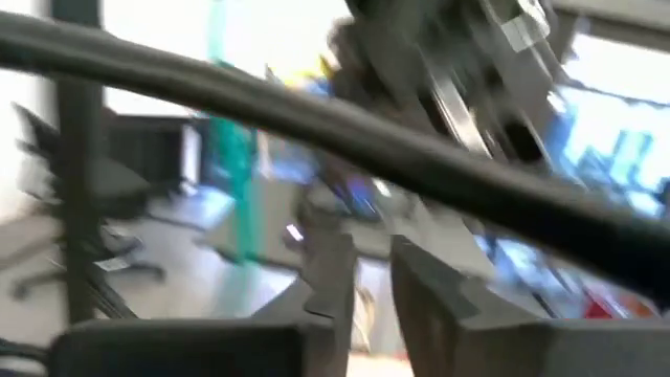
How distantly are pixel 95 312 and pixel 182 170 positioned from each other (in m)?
2.698

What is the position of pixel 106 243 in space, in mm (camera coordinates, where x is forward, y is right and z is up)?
(2137, -1504, -343)

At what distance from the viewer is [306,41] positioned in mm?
3125

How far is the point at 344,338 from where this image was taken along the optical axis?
74 millimetres

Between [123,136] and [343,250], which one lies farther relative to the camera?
[123,136]

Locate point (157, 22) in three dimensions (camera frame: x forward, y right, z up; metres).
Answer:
(2.380, -1.310, 1.190)

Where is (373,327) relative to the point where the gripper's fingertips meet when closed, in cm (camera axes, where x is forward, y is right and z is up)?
(198.0, 18.6, -83.4)

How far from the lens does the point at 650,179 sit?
3.400 meters

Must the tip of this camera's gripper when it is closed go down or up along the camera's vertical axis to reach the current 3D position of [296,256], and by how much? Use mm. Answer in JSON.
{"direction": "down", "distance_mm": 157}

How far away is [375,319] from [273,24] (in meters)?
2.605

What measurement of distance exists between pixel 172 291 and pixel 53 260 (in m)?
0.802

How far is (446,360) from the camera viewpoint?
6.3 centimetres

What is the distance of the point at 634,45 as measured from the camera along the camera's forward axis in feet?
9.861

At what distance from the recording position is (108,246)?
2118 mm

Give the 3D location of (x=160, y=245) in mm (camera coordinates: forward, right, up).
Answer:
(2459, -1325, -409)

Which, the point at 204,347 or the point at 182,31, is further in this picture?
the point at 182,31

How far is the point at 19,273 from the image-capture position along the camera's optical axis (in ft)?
6.317

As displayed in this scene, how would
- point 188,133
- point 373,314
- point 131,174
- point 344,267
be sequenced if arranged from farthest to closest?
point 188,133
point 373,314
point 131,174
point 344,267

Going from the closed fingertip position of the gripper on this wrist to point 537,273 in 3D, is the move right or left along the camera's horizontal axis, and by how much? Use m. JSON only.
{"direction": "right", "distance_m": 1.862}

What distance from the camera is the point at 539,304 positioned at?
2.720m

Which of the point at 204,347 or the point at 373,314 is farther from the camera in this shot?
the point at 373,314

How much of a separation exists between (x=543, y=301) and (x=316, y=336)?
10.935ft

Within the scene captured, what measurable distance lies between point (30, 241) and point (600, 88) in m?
4.790

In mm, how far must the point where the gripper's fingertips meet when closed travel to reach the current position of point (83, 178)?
518

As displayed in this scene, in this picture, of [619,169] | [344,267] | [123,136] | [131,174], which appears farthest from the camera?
[619,169]

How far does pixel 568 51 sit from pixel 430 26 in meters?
3.755

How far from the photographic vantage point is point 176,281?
211.4 centimetres
